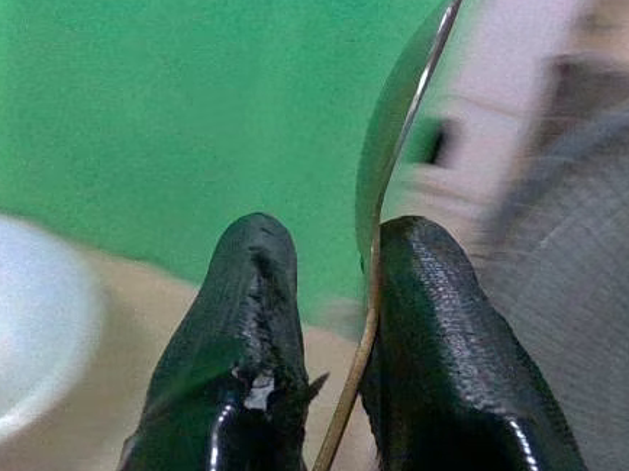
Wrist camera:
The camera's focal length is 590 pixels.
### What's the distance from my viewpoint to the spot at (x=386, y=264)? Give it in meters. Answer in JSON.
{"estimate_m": 0.080}

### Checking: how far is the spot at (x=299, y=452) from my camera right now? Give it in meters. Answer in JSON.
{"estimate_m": 0.073}

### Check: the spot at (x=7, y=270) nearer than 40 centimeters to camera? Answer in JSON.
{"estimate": true}

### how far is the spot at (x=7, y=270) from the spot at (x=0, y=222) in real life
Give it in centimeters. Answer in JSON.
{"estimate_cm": 2.5}

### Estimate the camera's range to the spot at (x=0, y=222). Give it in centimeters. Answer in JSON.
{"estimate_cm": 29.4}

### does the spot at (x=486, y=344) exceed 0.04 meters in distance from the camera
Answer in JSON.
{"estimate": true}

